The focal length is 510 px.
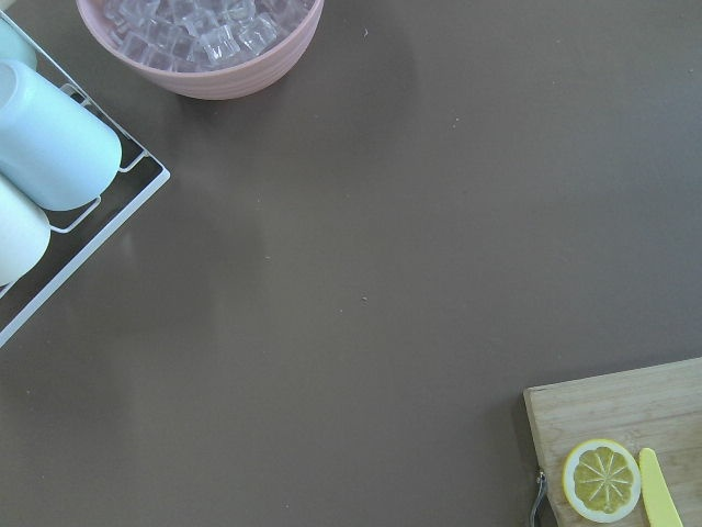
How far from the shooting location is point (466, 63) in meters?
0.475

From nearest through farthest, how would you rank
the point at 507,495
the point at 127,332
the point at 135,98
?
the point at 507,495 < the point at 127,332 < the point at 135,98

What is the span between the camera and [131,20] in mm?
412

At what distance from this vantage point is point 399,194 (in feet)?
1.476

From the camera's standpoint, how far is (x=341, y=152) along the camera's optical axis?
0.458 meters

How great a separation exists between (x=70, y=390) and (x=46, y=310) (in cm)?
7.2

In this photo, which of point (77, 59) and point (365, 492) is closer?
point (365, 492)

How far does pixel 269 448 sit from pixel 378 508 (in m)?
0.098

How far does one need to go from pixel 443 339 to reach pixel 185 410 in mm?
219

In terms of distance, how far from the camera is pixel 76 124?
1.002 ft

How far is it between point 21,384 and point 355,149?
345mm

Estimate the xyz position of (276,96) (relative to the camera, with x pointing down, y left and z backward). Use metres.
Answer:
(-0.157, 0.069, -0.470)

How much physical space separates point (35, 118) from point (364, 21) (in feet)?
1.029

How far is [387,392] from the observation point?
41.6cm

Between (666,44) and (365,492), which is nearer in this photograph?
(365,492)

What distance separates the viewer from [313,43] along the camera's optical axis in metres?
0.480

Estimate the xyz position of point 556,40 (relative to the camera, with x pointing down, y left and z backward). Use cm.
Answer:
(-21.3, -19.3, -47.9)

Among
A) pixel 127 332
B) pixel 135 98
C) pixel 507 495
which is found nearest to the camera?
pixel 507 495

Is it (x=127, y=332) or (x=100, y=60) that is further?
(x=100, y=60)

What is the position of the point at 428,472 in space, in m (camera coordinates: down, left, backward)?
(0.163, -0.061, -0.404)

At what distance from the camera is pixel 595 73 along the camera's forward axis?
47.2 centimetres

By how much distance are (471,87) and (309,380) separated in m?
0.300

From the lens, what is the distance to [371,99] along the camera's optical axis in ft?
1.536
